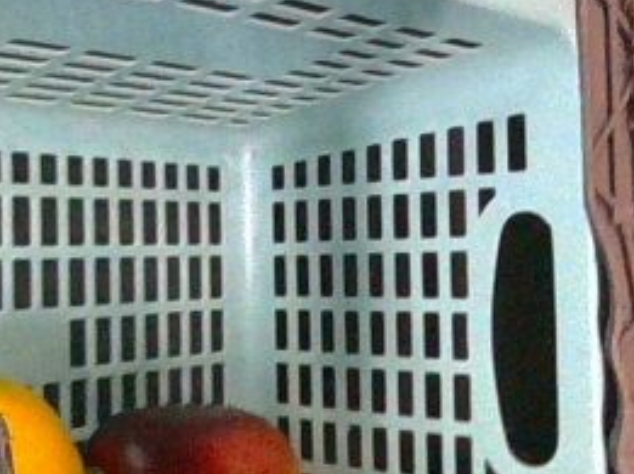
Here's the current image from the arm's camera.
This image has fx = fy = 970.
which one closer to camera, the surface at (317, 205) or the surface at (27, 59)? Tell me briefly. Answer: That would be the surface at (27, 59).
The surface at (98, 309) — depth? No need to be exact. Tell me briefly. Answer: Estimated at 45 cm.
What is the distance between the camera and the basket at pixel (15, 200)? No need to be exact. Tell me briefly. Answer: 42 cm from the camera.
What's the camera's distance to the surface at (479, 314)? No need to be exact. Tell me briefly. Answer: Its depth is about 43 cm.
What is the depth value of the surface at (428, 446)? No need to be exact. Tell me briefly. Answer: Looks like 45 cm.
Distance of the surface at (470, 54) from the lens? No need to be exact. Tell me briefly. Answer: 41 cm, roughly.
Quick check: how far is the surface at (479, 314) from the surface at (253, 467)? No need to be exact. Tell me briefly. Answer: Roughly 12 cm.
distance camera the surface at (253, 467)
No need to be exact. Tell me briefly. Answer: Looks like 44 cm.
